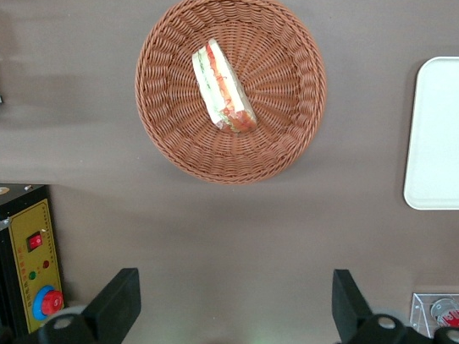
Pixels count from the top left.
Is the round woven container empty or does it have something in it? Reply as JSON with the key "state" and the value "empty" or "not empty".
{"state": "not empty"}
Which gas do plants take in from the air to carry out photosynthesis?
Carbon dioxide
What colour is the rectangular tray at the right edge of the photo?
The tray is white.
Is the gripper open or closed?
Open
Edge to edge, how wide is the basket near (278,131)? In m, please. No need to be exact. Format: JSON
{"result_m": 0.29}
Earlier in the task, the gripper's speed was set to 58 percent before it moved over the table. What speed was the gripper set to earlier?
58 percent
